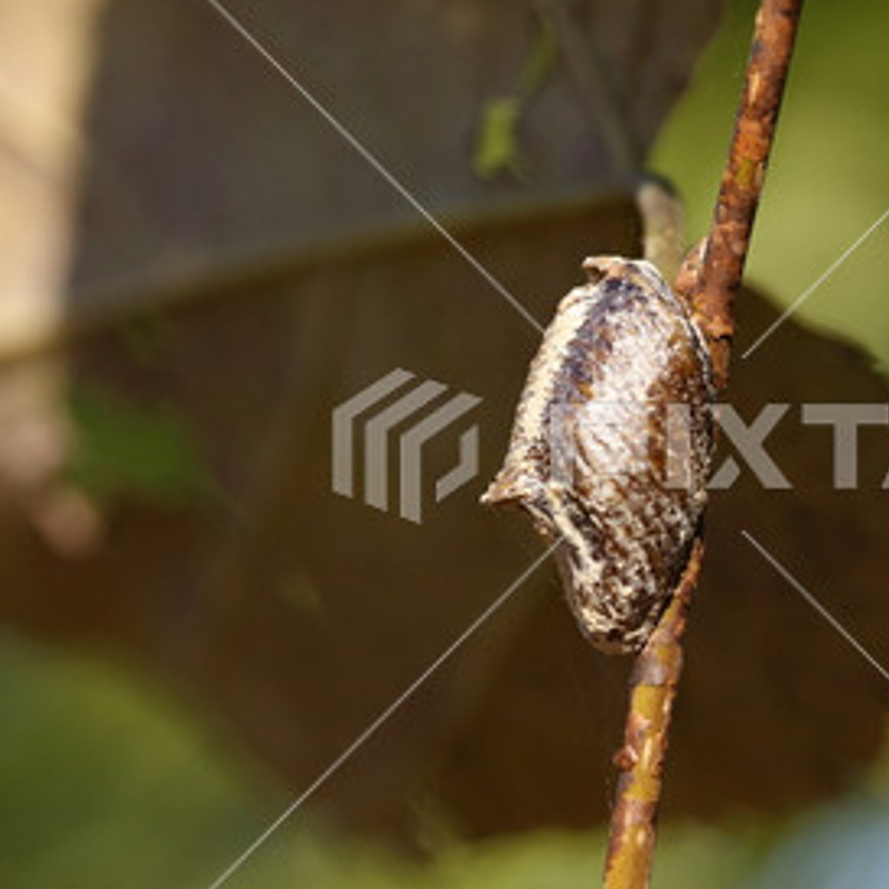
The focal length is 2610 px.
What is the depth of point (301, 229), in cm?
20.6
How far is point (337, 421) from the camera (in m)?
0.21
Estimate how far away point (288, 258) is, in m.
0.21
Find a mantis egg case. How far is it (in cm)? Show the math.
Pixel: (617, 447)
Edges: (610, 649), (620, 258)
Size in pixels = √((620 - 610)² + (649 - 258)²) = 391 px
True size ≈ 2.1 cm
Distance = focal length · true size / size in pixels = 2610 · 2.1 / 391 = 14.0 cm
